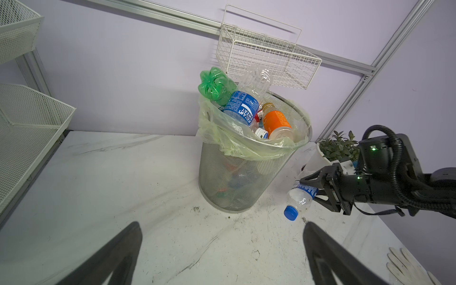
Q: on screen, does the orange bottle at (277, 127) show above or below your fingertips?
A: above
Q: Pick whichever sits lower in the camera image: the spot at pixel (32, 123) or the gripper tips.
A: the gripper tips
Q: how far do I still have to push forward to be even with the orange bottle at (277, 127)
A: 277mm
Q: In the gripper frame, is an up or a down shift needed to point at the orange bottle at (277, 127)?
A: down
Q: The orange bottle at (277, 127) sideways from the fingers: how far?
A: right by 128mm
